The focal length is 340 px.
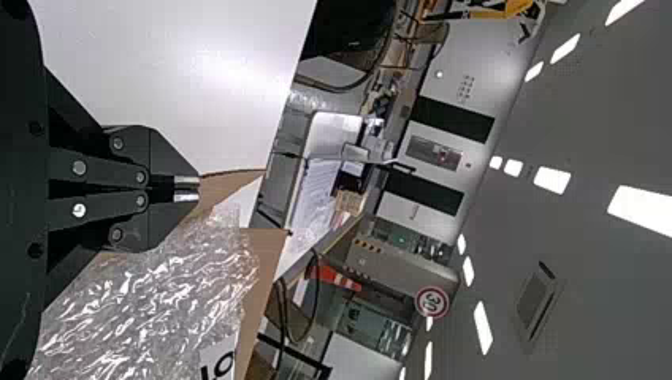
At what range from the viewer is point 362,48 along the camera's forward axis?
43.30 inches

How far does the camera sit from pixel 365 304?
11.125 metres

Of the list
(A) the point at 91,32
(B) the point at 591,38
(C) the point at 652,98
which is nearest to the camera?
(A) the point at 91,32

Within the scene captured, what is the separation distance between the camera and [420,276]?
7940 millimetres

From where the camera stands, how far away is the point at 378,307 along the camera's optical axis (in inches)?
437.45

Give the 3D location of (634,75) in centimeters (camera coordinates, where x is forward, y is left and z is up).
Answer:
(361.6, -317.4, 121.2)

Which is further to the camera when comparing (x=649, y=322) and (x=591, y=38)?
(x=591, y=38)

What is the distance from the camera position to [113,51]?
0.852 ft

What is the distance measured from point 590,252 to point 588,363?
3.313 ft

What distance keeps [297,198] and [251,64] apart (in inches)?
27.00

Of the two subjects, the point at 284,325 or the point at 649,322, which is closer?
the point at 284,325

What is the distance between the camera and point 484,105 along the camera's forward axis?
9.326 metres

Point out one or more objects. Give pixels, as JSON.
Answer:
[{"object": "bubble wrap", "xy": [149, 309]}]

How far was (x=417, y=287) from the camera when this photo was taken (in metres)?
7.993

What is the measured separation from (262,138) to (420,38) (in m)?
3.981

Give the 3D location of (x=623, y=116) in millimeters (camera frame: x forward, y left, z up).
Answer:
(3506, -2966, 750)

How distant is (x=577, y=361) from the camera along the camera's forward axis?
272.0 cm

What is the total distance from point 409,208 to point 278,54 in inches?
401.85
